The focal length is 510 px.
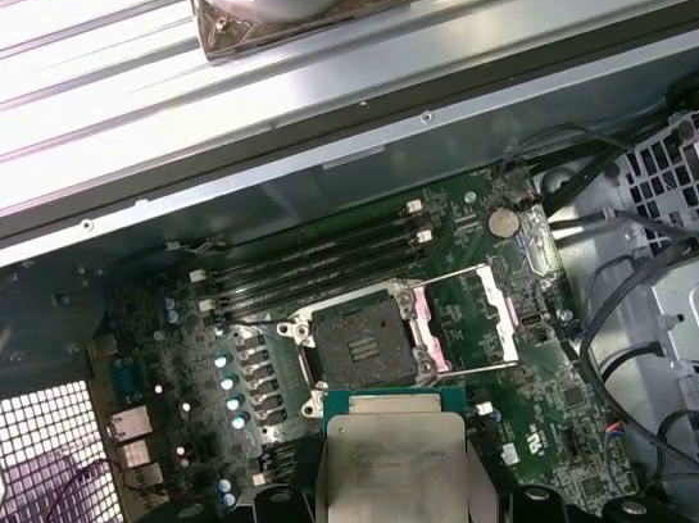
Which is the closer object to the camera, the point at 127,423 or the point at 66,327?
the point at 66,327

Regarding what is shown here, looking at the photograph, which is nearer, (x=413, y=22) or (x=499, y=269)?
(x=499, y=269)

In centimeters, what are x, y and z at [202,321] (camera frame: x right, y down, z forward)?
(-9.8, 4.0, 34.4)

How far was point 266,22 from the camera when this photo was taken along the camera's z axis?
372 millimetres

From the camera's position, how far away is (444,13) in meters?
0.38

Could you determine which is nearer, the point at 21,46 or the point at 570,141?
the point at 570,141

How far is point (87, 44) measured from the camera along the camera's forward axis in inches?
15.48

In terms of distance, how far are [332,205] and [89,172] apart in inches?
7.64

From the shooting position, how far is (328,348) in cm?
33.5

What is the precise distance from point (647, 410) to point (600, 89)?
0.23m

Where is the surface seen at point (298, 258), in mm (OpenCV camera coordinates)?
(-34, -2, 342)

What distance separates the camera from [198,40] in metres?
0.39

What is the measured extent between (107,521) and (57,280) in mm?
138

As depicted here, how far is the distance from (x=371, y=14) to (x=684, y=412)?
348 millimetres

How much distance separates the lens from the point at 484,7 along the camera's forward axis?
37.6cm

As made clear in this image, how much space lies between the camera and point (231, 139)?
14.83 inches

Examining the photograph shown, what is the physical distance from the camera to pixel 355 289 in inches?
13.33

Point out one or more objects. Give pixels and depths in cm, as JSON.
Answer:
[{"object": "cpu cover", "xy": [471, 315], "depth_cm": 33.4}]
